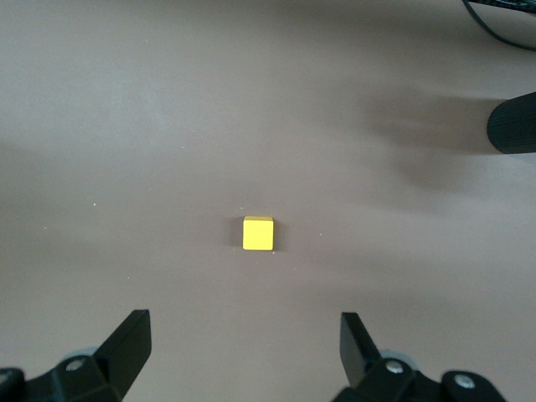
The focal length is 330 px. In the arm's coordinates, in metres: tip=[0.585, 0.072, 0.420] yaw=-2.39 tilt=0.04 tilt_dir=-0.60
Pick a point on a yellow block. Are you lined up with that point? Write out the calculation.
Yellow block: pixel (257, 226)
Spot straight below the gripper: (263, 221)
Gap right in the picture ≈ -0.010 m
Gap up in the picture ≈ -0.008 m
Picture right, in the arm's axes = (cos(yaw), sin(yaw)) = (cos(-2.39), sin(-2.39)) = (-0.731, -0.683)
Picture up, in the arm's axes = (-sin(yaw), cos(yaw)) = (0.683, -0.731)
Move = gap right · picture right + gap up · picture up = -0.010 · (-0.731, -0.683) + (-0.008) · (0.683, -0.731) = (0.002, 0.013) m
Goal = tip + move = (0.585, 0.072) + (0.002, 0.013) = (0.587, 0.085) m
Length of the move = √(0.002² + 0.013²) = 0.013 m
Lined up (within 0.02 m)? 0.013 < 0.02, so yes
